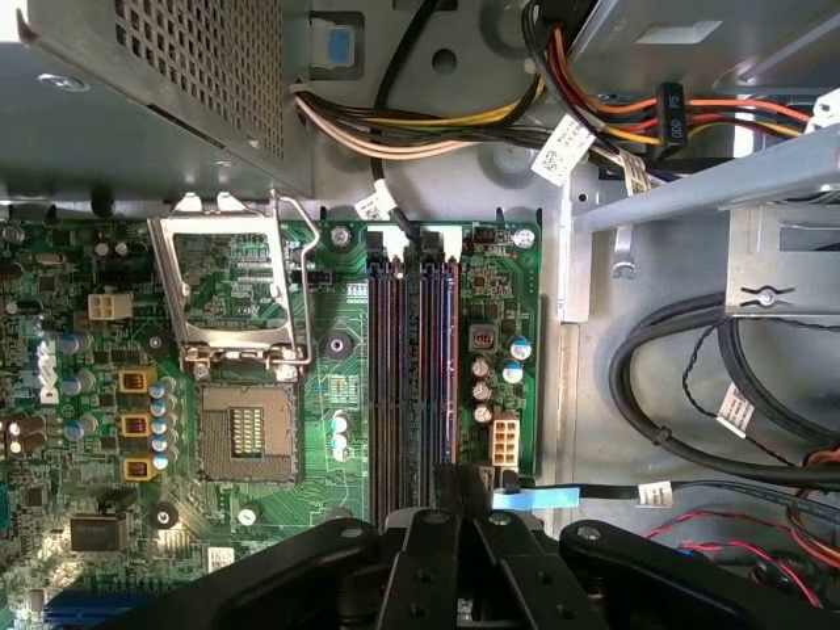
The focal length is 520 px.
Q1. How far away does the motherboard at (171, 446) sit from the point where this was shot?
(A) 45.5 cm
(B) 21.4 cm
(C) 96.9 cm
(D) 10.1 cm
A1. B

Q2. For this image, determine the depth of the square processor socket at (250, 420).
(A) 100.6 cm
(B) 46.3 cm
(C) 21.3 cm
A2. C

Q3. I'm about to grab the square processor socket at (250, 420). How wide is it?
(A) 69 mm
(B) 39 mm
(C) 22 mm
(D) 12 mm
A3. B

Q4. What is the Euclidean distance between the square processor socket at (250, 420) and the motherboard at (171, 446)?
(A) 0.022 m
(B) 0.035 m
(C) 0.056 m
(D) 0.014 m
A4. B

